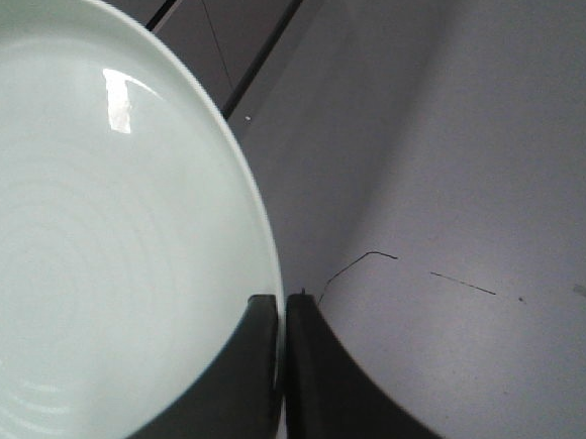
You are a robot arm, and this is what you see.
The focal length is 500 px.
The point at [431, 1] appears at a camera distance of 1.68 metres.
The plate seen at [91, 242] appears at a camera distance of 0.16 metres.
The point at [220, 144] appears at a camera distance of 0.15 metres.
